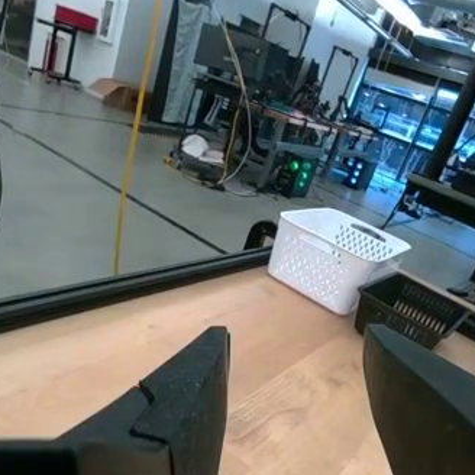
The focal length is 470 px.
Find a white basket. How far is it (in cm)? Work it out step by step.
Position in the image: (330, 252)
Opposite edges: (278, 232), (372, 278)
Size in pixels = √((372 − 278)² + (278 − 232)²) = 105 px
Physical size ≈ 13.3 cm
Distance from the camera = focal length × physical size / size in pixels = 470 × 13.3 / 105 = 59.5 cm
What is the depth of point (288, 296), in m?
0.605
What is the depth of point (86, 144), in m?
4.431
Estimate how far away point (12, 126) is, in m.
4.181
